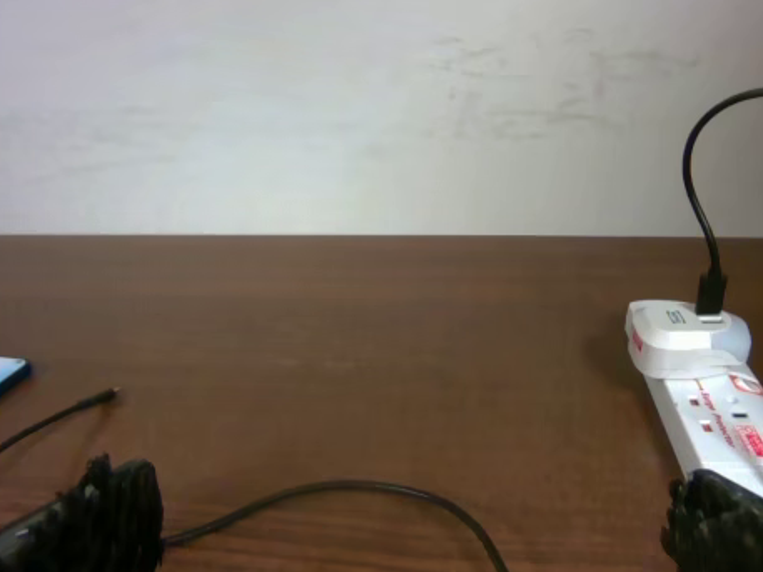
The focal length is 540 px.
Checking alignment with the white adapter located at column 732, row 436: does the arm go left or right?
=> right
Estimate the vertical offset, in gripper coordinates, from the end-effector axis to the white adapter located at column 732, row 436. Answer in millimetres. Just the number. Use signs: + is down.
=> 129
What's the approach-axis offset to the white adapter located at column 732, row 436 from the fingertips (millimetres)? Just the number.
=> 173
